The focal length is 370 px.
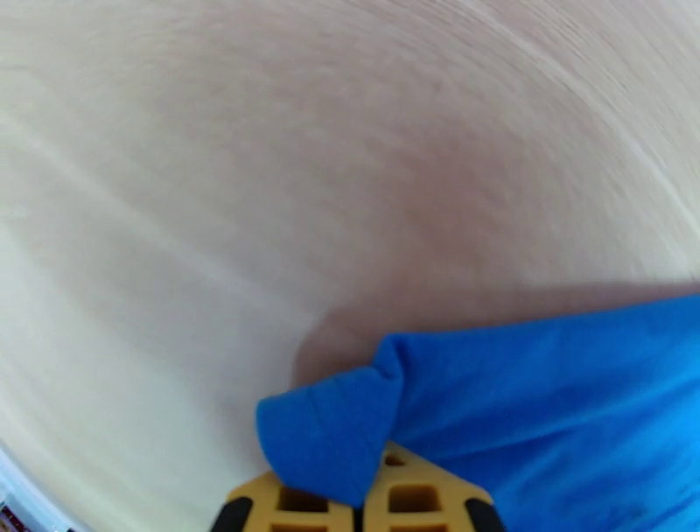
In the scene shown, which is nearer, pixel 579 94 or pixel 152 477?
pixel 579 94

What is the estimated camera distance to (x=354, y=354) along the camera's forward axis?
0.096 metres

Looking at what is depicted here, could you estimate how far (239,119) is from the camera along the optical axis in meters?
0.081

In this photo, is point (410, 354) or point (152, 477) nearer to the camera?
point (410, 354)

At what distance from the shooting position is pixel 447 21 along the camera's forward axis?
0.070 metres

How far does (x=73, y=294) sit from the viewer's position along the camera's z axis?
0.100m

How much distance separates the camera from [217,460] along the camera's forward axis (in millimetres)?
113

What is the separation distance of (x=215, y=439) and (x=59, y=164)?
0.111 meters

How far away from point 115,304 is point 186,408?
0.041 meters

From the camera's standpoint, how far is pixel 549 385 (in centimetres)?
9.0

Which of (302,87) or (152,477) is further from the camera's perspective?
(152,477)

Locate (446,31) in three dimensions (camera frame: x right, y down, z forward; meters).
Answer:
(0.022, -0.058, 0.071)

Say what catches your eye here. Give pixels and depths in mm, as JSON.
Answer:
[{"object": "blue T-shirt", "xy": [542, 394], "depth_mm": 91}]

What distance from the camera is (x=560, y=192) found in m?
0.080

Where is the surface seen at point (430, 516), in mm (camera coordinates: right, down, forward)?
(14, 46, 56)

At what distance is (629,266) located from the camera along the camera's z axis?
0.082 metres

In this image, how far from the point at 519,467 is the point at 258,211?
0.111 m

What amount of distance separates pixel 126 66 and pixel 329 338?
3.98 inches
